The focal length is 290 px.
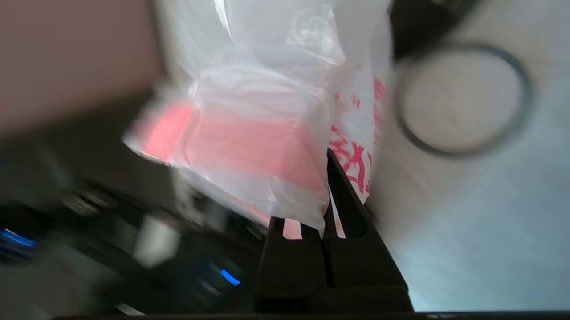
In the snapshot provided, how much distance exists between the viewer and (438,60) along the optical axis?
1.958 ft

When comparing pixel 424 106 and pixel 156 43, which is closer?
pixel 424 106

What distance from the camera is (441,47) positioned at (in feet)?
1.91

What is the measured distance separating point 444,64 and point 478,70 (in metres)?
0.06

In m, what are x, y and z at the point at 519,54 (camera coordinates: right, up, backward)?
(0.443, 0.197, -0.536)

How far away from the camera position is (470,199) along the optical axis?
0.71 m

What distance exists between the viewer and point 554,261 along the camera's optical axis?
69.0 centimetres

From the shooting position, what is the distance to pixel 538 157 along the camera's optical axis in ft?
1.98

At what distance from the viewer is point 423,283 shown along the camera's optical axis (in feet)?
2.92

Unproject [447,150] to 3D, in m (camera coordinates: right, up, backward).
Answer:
(0.385, 0.022, -0.675)

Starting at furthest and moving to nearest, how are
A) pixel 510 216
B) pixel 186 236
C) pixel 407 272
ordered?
1. pixel 407 272
2. pixel 510 216
3. pixel 186 236

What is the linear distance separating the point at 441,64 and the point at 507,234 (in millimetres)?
459

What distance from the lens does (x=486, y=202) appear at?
0.69 m

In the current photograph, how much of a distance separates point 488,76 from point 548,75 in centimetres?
9.3

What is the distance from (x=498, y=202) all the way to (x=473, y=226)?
0.09 m

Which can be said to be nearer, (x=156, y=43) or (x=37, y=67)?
(x=37, y=67)

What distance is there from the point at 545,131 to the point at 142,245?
2.738ft

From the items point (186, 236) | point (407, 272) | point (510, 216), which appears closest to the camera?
point (186, 236)

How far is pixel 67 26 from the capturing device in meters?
0.67

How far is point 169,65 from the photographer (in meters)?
0.93

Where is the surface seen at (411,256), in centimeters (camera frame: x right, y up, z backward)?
(38.2, -29.3, -86.3)

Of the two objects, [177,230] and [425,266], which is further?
[425,266]

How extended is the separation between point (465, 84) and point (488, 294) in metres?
0.61
